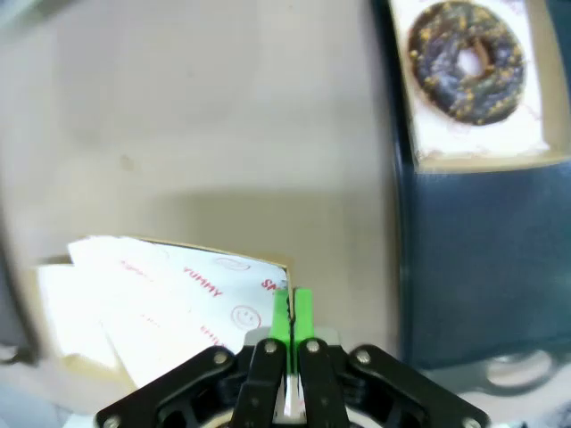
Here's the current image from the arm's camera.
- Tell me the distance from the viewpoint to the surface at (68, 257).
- 0.308 metres
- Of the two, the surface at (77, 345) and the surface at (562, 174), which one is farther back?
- the surface at (77, 345)
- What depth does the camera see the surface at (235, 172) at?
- 0.257 metres
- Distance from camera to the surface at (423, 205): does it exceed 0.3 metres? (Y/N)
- N
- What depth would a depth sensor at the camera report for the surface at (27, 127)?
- 0.276 metres
